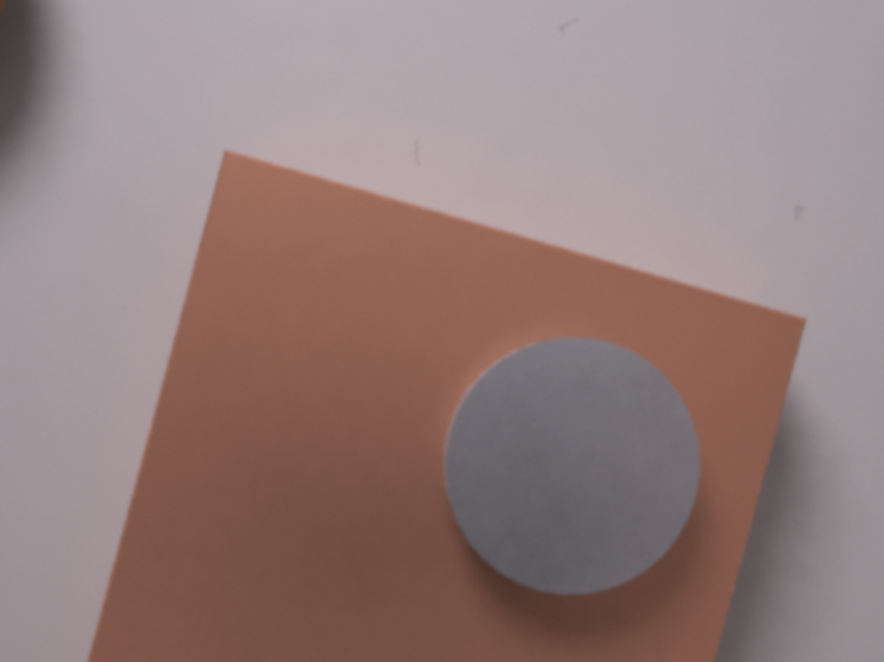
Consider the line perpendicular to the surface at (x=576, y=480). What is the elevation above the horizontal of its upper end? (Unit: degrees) 90
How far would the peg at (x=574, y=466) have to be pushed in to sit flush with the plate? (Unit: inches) 0.3
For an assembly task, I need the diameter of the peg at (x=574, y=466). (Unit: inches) 1.8
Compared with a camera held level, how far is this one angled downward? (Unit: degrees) 87
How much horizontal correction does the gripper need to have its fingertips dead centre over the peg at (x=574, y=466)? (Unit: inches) 1.5
